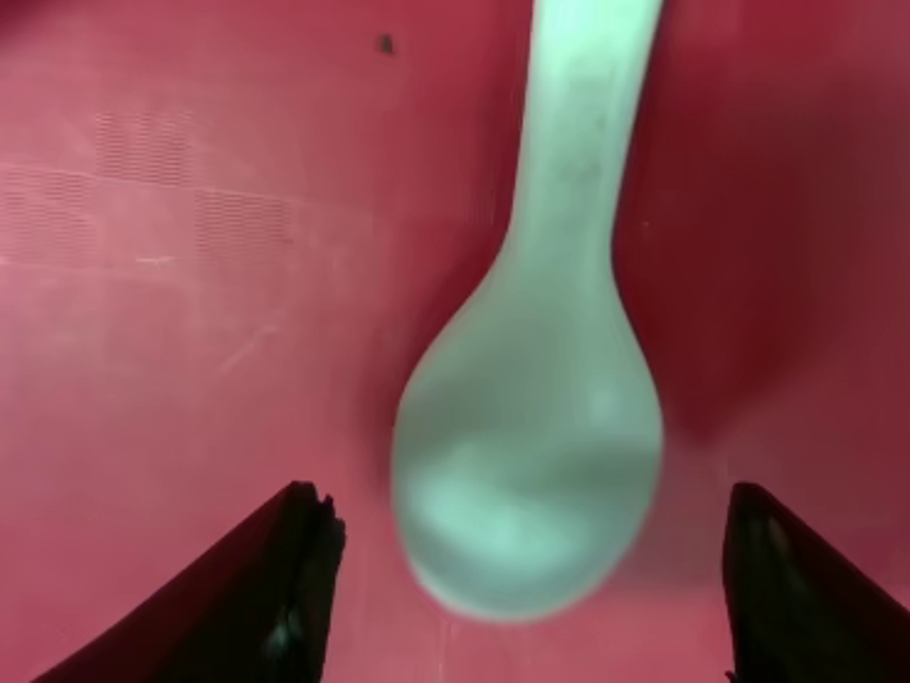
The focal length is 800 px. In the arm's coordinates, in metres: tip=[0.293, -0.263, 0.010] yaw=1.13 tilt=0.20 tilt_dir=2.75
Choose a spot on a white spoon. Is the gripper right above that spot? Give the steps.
White spoon: pixel (526, 435)
Where the gripper would land: (524, 485)
Offset right in the picture ≈ 0.000 m
Offset up in the picture ≈ 0.008 m
Picture right, in the arm's axes = (cos(yaw), sin(yaw)) = (cos(1.13), sin(1.13)) = (0.427, 0.904)
Picture up, in the arm's axes = (-sin(yaw), cos(yaw)) = (-0.904, 0.427)
Move = offset right × picture right + offset up × picture up = 0.000 × (0.427, 0.904) + 0.008 × (-0.904, 0.427) = (-0.007, 0.003) m
New position = tip + move = (0.293, -0.263) + (-0.007, 0.003) = (0.286, -0.260) m
Length of the move = √((-0.007)² + 0.003²) = 0.008 m
Lined up (within 0.02 m)? 0.008 < 0.02, so yes
